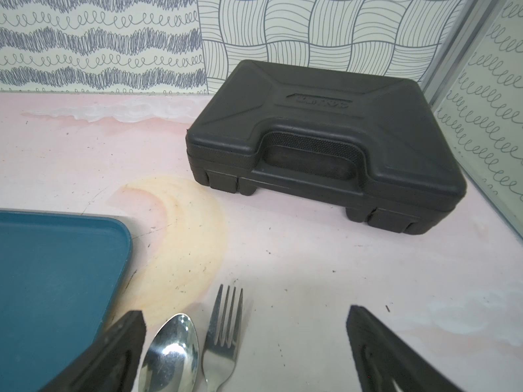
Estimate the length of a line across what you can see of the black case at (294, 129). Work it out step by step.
Physical size ≈ 23.0 cm
Endpoints: (204, 108), (459, 170)
Apparent size = √((459 − 204)² + (170 − 108)²) = 262 px
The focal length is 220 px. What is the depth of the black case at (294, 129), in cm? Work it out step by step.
Depth = focal length × physical size ÷ apparent size = 220 × 23.0 ÷ 262 = 19.3 cm
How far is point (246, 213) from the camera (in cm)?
22.5
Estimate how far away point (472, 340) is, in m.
0.156
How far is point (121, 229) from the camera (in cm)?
20.2
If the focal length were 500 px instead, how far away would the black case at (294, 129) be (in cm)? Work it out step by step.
Depth = focal length × physical size ÷ apparent size = 500 × 23.0 ÷ 262 = 43.9 cm
